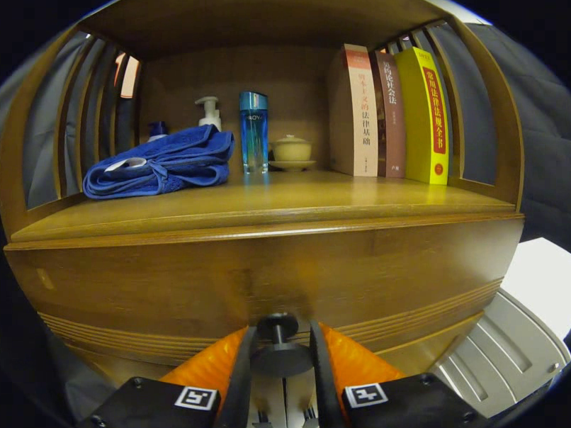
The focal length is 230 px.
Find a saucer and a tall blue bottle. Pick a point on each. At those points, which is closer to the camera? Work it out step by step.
Saucer: pixel (290, 166), depth: about 39.3 cm
Tall blue bottle: pixel (252, 100), depth: about 34.9 cm
Compare the depths: 34.9 < 39.3
Answer: tall blue bottle
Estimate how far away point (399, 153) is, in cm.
31.2
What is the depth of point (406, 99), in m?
0.265
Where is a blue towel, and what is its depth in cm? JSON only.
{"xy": [176, 162], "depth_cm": 20.9}
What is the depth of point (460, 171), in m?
0.245
